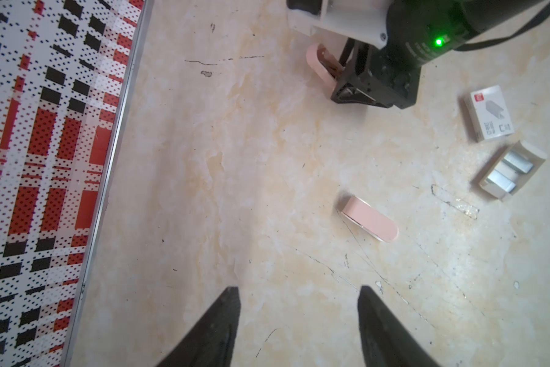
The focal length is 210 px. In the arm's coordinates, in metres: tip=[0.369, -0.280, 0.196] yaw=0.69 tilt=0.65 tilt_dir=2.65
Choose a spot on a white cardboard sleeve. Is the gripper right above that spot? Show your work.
White cardboard sleeve: pixel (485, 102)
Where the gripper would land: (335, 241)
Gap right in the picture ≈ 0.175 m
Gap up in the picture ≈ 0.151 m
Picture right, in the arm's axes = (cos(yaw), sin(yaw)) = (cos(0.69), sin(0.69)) = (0.771, 0.637)
Picture up, in the arm's axes = (-sin(yaw), cos(yaw)) = (-0.637, 0.771)
Move = gap right * picture right + gap up * picture up = 0.175 * (0.771, 0.637) + 0.151 * (-0.637, 0.771) = (0.039, 0.228) m
Goal = tip + move = (0.369, -0.280) + (0.039, 0.228) = (0.408, -0.052) m
Length of the move = sqrt(0.039^2 + 0.228^2) = 0.231 m
Lined up (within 0.02 m)? 0.231 >= 0.02, so no
